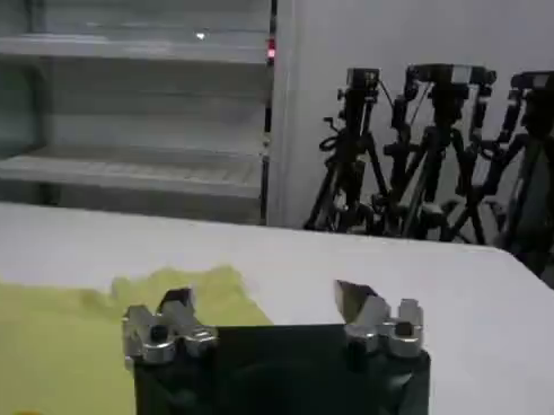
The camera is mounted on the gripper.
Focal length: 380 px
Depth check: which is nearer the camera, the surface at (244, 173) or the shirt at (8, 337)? shirt at (8, 337)
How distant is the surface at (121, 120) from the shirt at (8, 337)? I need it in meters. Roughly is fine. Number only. 1.2
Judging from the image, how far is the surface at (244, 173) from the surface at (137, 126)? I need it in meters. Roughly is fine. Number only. 0.5
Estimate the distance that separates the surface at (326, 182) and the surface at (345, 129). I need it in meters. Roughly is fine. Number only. 0.2
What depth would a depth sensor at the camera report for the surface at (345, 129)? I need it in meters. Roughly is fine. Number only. 1.1
